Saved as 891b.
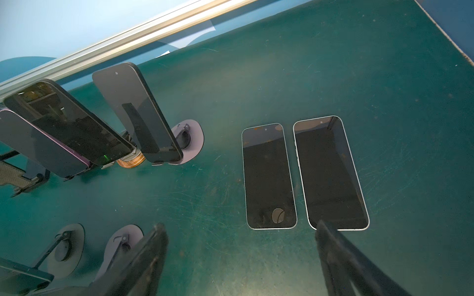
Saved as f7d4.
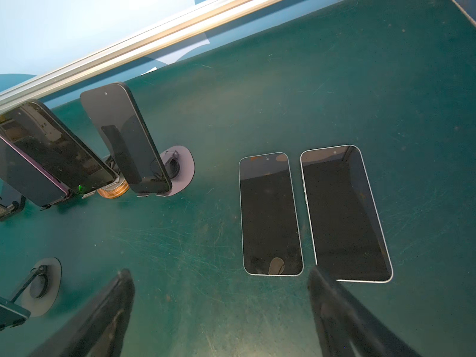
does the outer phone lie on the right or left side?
Right

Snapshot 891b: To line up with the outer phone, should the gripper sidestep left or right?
Right

